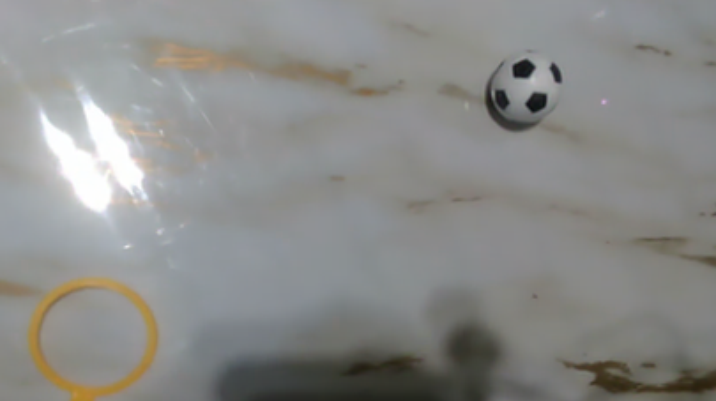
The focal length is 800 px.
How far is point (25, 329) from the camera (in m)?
0.391
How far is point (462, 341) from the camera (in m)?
0.434
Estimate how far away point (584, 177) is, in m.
0.440
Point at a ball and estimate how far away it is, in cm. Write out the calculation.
Position in the image: (524, 89)
Endpoints: (500, 65), (549, 114)
Size in pixels = √((549 − 500)² + (114 − 65)²) = 69 px
True size ≈ 3.5 cm
Distance from the camera = focal length × true size / size in pixels = 800 × 3.5 / 69 = 40.6 cm
